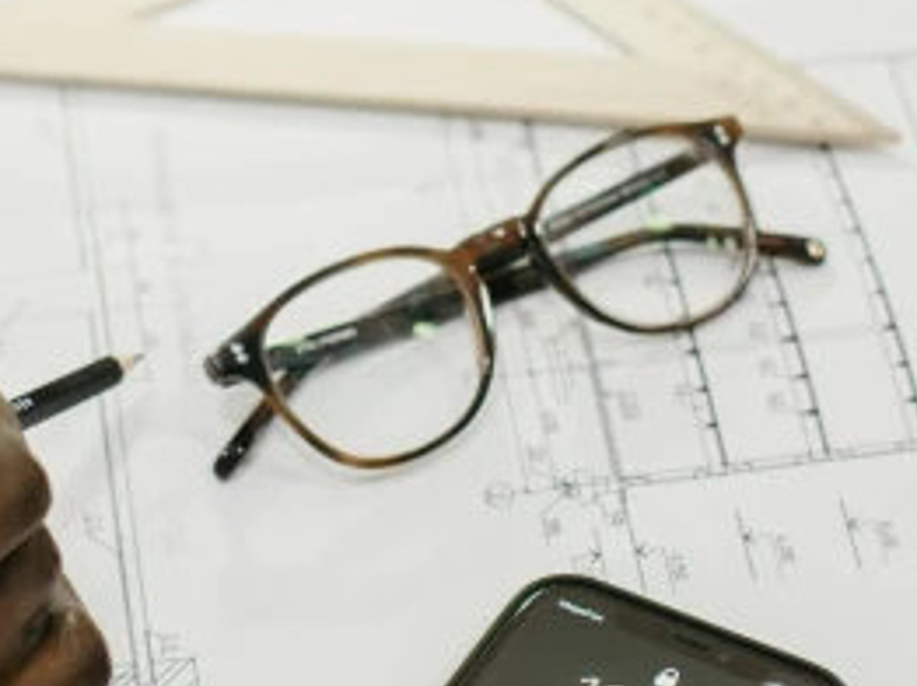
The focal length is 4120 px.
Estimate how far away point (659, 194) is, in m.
0.955
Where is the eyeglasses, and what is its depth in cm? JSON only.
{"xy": [435, 306], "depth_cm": 92.4}
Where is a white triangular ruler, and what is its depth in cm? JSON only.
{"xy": [372, 68], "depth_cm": 98.9}
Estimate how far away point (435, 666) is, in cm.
84.6
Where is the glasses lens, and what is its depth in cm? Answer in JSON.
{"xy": [379, 355], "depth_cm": 91.8}
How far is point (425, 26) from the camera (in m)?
1.007
